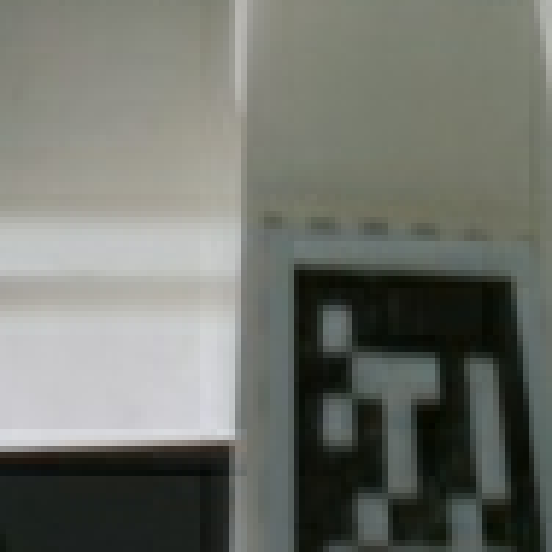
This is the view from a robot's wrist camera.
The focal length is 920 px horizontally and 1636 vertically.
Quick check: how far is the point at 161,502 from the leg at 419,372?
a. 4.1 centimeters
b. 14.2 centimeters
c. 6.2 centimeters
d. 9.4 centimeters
b
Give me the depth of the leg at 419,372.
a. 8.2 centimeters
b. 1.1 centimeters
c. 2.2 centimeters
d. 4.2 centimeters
a
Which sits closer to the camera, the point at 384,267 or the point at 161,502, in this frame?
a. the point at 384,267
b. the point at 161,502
a
